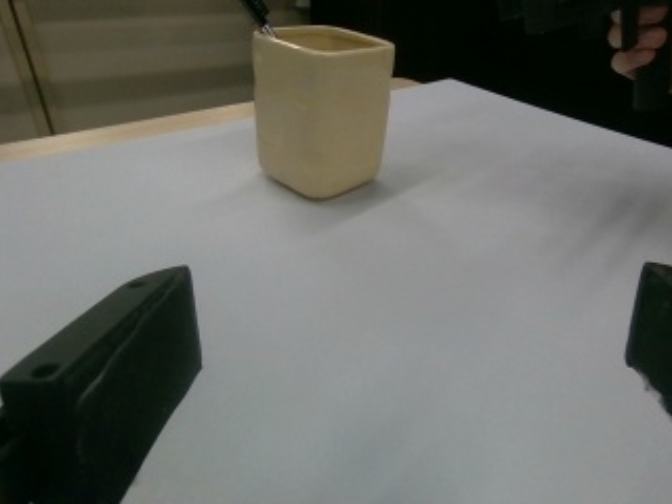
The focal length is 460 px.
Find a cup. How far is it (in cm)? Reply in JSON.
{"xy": [324, 108], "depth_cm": 30.6}
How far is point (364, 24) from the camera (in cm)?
138.0
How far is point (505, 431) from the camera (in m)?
0.202
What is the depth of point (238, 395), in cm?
20.4
